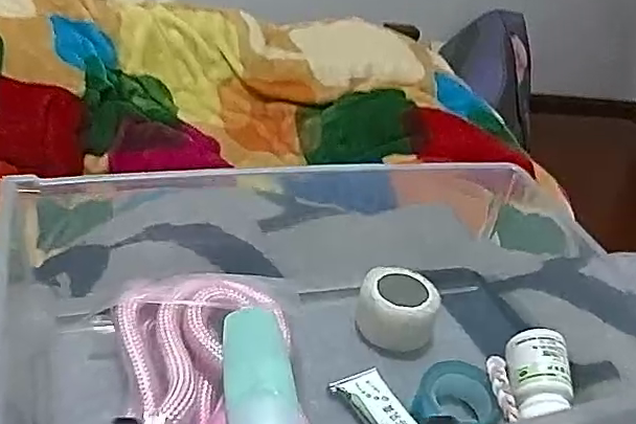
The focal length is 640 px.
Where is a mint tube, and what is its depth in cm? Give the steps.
Position in the image: (262, 402)
Edges: (224, 397), (295, 383)
Size in the image = √((295 - 224)² + (397 - 383)²) = 72 px
True size ≈ 2.5 cm
Depth = focal length × true size / size in the image = 640 × 2.5 / 72 = 22.2 cm
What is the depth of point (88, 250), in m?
0.275
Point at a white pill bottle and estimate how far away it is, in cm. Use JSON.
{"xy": [539, 373], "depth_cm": 26.2}
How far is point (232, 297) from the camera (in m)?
0.281
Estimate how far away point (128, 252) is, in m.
0.282
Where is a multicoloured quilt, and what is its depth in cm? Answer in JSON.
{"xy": [131, 98], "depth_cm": 76.0}
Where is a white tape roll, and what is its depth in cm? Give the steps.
Position in the image: (398, 308)
Edges: (387, 353), (406, 269)
Size in the image = √((406 - 387)² + (353 - 269)²) = 86 px
True size ≈ 4.3 cm
Depth = focal length × true size / size in the image = 640 × 4.3 / 86 = 32.0 cm
